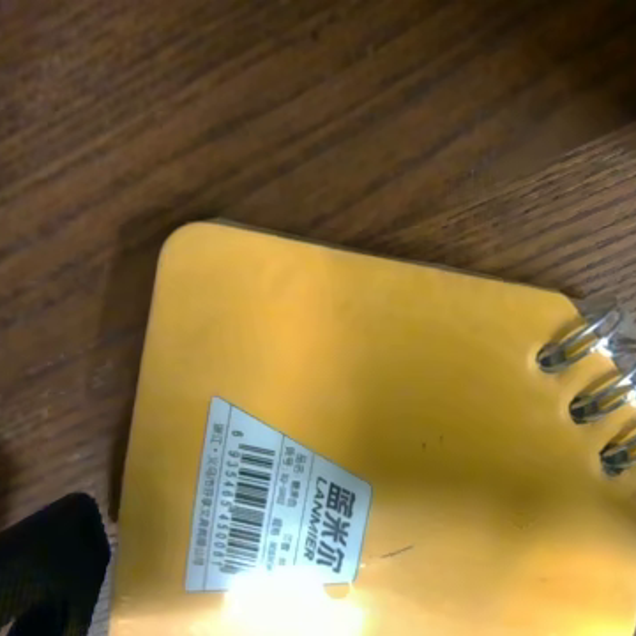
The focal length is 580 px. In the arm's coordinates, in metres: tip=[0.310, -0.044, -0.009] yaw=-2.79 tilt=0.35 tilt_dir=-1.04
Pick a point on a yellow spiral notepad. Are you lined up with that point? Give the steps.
Yellow spiral notepad: pixel (408, 407)
Where the gripper would land: (386, 522)
Offset right in the image ≈ 0.004 m
Offset up in the image ≈ 0.022 m
Image right, in the arm's axes = (cos(yaw), sin(yaw)) = (cos(-2.79), sin(-2.79)) = (-0.939, -0.344)
Image up, in the arm's axes = (-sin(yaw), cos(yaw)) = (0.344, -0.939)
Move = offset right × image right + offset up × image up = 0.004 × (-0.939, -0.344) + 0.022 × (0.344, -0.939) = (0.004, -0.022) m
Target = tip + move = (0.310, -0.044) + (0.004, -0.022) = (0.314, -0.066) m
Distance to move = √(0.004² + (-0.022)²) = 0.022 m
Lined up (within 0.02 m)? 0.022 ≥ 0.02, so no
